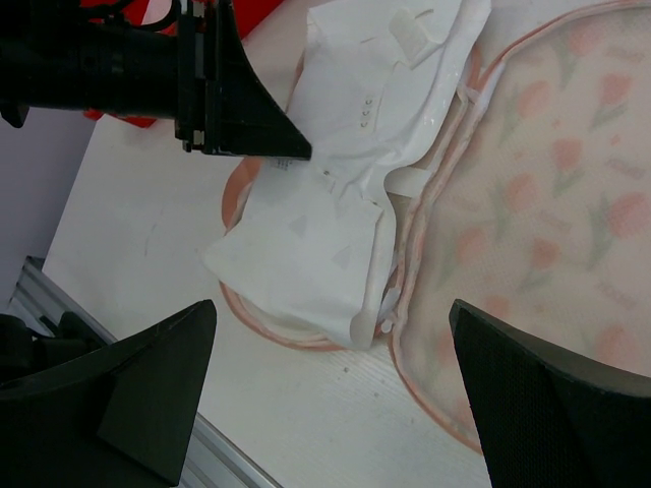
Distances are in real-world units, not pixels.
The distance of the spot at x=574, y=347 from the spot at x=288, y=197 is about 23.2cm.
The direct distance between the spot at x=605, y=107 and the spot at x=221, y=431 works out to 41.1cm.
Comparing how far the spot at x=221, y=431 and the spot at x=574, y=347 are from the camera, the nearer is the spot at x=574, y=347.
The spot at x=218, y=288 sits 42.1cm from the camera.
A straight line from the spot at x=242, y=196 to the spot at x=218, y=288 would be 9.9cm long.
